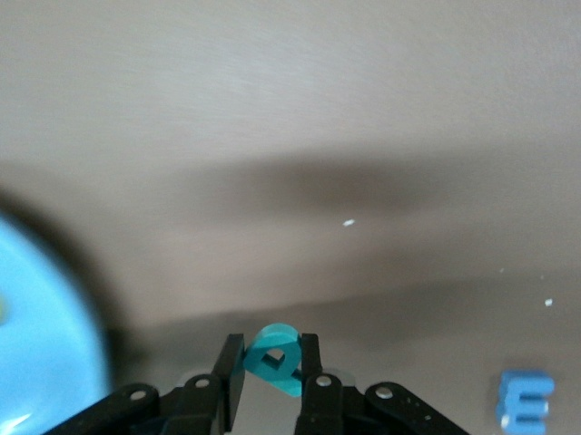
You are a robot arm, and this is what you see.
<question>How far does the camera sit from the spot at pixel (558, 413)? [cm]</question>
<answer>Roughly 19.7 centimetres from the viewpoint.</answer>
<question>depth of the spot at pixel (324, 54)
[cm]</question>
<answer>15.4 centimetres or so.</answer>
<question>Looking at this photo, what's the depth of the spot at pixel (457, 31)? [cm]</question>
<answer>Estimated at 15.0 centimetres.</answer>
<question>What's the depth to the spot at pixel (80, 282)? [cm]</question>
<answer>Maybe 18.3 centimetres.</answer>
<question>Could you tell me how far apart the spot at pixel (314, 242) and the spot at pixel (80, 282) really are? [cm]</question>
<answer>roughly 12.4 centimetres</answer>
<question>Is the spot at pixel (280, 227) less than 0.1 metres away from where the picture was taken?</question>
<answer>no</answer>
